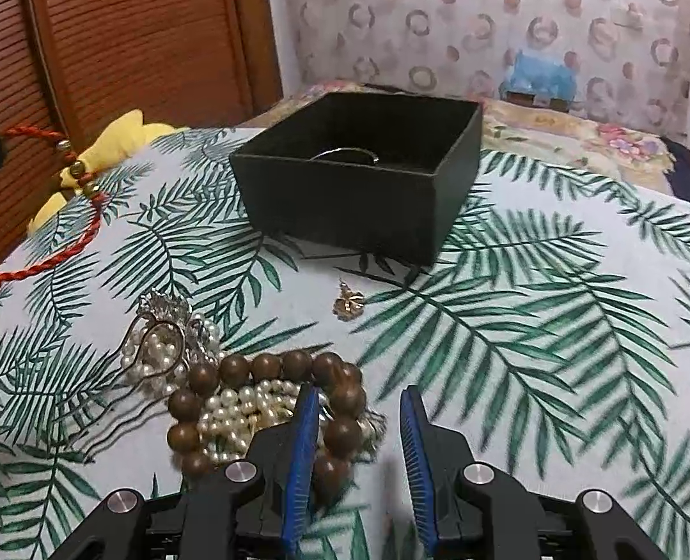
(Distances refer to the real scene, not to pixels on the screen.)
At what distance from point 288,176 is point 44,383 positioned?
7.69 inches

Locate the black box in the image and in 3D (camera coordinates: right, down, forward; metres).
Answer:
[361, 176], at (0.008, -0.051, 0.191)

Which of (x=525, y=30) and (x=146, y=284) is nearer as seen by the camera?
(x=146, y=284)

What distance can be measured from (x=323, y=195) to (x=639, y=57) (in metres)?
2.039

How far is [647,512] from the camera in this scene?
0.317ft

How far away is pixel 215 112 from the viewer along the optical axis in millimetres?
1221

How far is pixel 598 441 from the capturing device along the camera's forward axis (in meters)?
0.125

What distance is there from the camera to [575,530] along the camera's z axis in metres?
0.057

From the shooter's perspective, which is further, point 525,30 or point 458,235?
point 525,30

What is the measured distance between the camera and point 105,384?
7.04 inches

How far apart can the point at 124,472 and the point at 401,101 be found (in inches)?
11.66

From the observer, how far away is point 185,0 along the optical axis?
36.71 inches

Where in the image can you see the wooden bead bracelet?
[266, 380]

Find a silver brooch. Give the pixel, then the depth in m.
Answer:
(164, 311), 0.174 m

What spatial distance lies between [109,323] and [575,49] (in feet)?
6.936

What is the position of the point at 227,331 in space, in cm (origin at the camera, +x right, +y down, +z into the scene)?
(-6.1, 2.6, 19.7)

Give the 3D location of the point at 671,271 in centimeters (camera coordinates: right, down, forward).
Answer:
(20.4, -0.9, 18.5)

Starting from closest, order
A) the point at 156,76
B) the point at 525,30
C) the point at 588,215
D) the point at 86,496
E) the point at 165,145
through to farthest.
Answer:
the point at 86,496
the point at 588,215
the point at 165,145
the point at 156,76
the point at 525,30

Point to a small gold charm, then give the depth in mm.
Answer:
(345, 302), 200 mm

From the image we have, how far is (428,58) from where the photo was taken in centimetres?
183.4

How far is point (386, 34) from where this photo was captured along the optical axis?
1.829m
